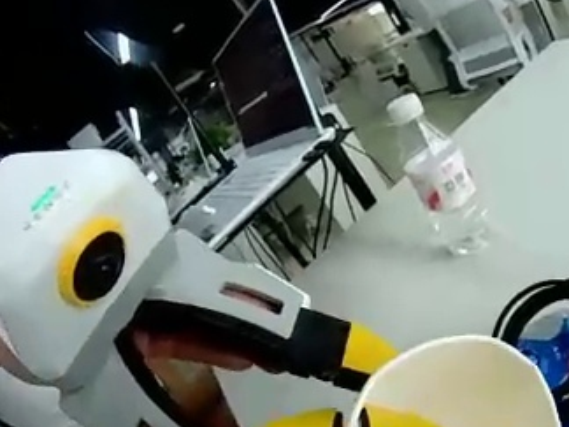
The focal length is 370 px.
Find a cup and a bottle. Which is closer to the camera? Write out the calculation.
Cup: pixel (473, 385), depth ≈ 11.0 cm
Bottle: pixel (431, 157), depth ≈ 33.3 cm
Depths: 11.0 < 33.3
Answer: cup
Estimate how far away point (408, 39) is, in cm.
370.8
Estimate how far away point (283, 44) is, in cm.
48.6
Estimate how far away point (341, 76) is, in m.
4.692
